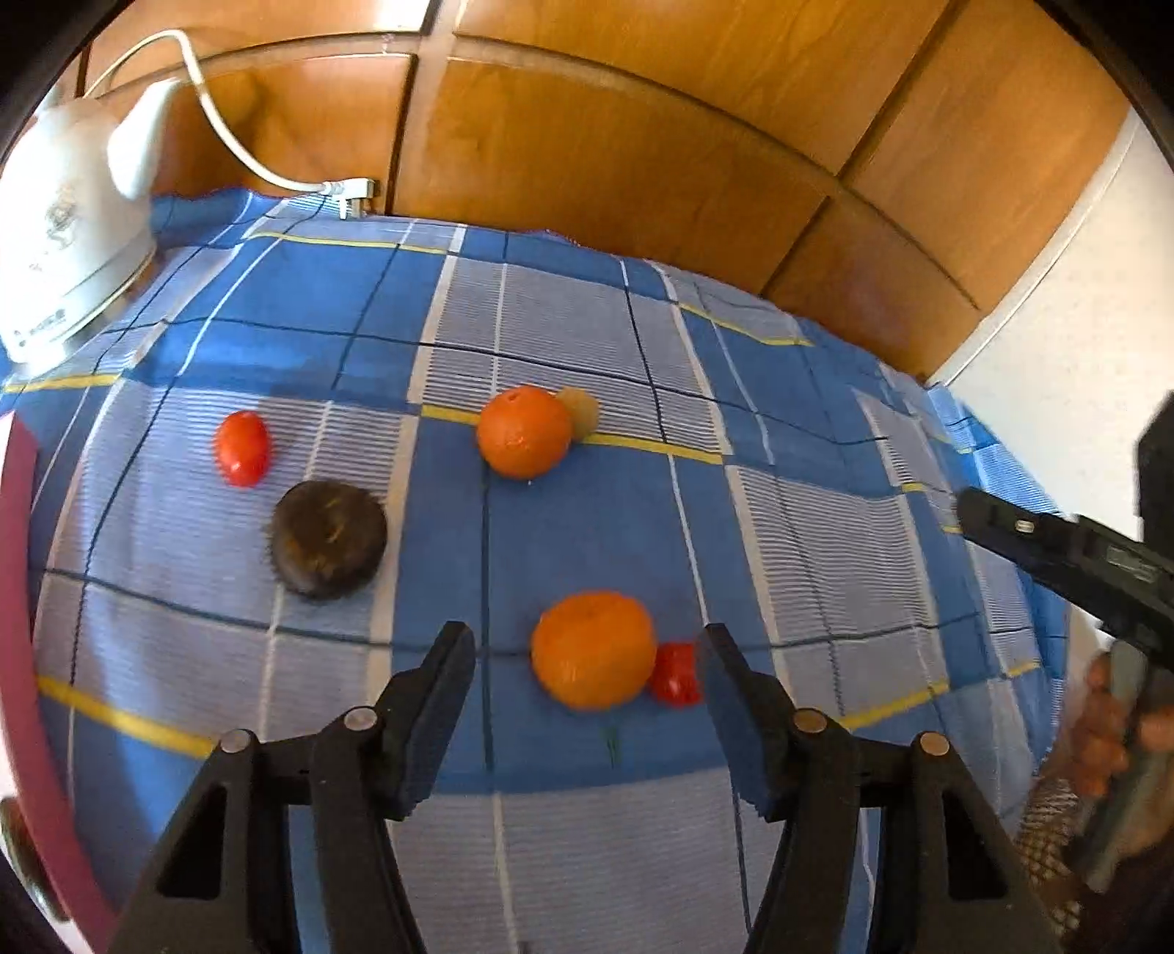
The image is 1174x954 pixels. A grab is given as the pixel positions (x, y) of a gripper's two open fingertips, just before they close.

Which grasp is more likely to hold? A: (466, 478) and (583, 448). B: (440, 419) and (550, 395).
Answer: A

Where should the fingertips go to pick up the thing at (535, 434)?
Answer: [[452, 423], [585, 471]]

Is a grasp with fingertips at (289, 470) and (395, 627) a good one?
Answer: Yes

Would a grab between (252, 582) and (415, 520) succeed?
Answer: Yes

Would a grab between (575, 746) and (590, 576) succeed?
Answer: Yes

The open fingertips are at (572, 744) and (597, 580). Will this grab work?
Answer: Yes

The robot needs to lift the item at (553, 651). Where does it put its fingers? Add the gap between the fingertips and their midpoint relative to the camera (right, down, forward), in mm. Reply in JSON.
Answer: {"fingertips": [[537, 583], [635, 729]], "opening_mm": 64, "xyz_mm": [1, 52, 154]}

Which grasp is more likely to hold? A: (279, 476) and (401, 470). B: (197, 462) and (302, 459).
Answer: B

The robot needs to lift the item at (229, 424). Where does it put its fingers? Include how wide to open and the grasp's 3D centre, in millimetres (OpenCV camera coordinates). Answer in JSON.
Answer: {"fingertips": [[200, 485], [296, 434]], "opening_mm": 48, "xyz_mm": [-137, -22, 146]}

